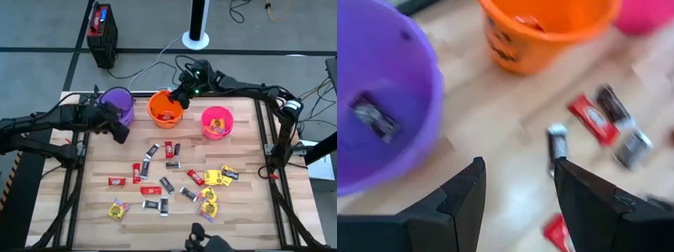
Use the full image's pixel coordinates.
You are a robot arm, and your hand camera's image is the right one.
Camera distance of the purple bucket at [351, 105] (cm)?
29.2 cm.
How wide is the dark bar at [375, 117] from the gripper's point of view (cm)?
2.6 cm.
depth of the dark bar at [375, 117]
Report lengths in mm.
291 mm.
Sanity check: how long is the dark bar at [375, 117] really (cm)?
7.0 cm.
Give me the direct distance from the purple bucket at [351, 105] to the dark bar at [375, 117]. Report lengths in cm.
3.7 cm.
